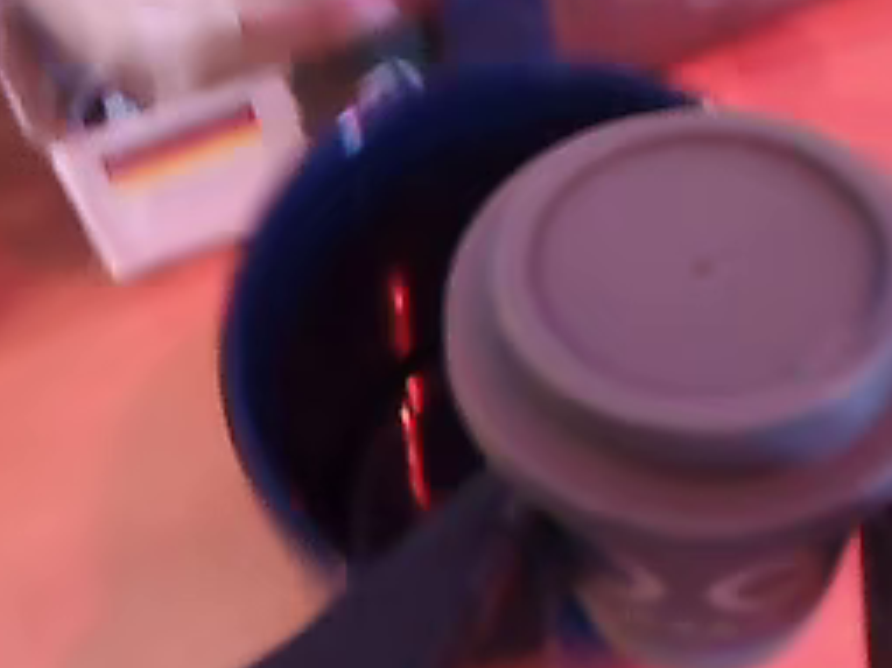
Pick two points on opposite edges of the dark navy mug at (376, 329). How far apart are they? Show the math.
True size ≈ 7.0 cm
Edges: (270, 511), (532, 64)
Size in the image = √((532 − 270)² + (511 − 64)²) = 518 px
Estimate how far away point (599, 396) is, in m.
0.101
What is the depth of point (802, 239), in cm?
11.0
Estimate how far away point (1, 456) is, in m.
0.286
